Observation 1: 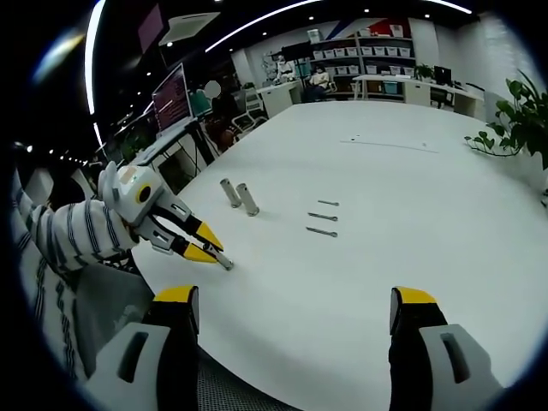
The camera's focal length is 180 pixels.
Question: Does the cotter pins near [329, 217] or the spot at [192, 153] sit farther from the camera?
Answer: The spot at [192, 153].

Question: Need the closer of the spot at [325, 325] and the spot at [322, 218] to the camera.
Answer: The spot at [325, 325].

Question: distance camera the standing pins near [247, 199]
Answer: About 32.6 cm.

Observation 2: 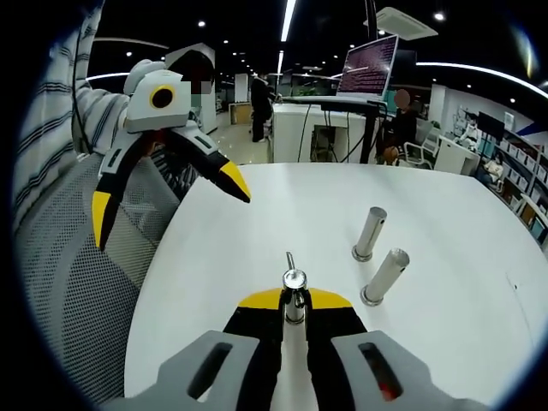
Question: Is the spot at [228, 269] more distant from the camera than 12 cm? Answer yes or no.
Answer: Yes.

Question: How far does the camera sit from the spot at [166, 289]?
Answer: About 15.2 cm.

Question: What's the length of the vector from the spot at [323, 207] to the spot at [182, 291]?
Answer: About 23.1 cm.

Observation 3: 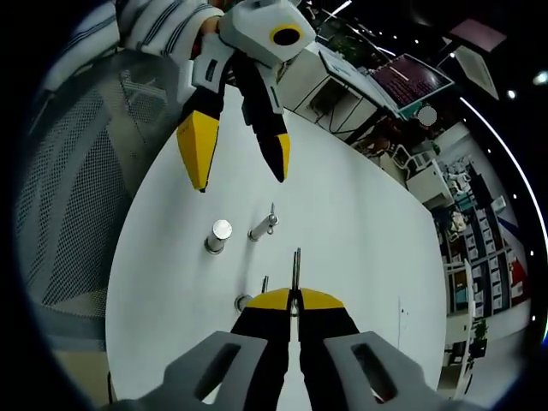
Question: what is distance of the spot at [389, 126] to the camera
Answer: About 168.5 cm.

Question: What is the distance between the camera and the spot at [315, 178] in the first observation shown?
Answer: About 38.6 cm.

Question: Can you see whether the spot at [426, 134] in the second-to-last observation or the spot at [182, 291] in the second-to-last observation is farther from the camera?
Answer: The spot at [426, 134] in the second-to-last observation.

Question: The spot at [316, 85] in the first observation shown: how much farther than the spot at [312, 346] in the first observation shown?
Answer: About 327.1 cm.

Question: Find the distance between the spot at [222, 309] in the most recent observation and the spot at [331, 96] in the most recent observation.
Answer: About 260.9 cm.

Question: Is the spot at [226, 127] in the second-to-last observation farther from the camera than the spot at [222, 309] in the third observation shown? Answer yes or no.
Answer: Yes.

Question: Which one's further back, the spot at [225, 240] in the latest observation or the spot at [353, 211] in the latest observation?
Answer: The spot at [353, 211] in the latest observation.

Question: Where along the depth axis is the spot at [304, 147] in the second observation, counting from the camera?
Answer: About 193.0 cm.

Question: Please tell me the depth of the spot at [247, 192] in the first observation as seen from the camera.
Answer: About 31.9 cm.

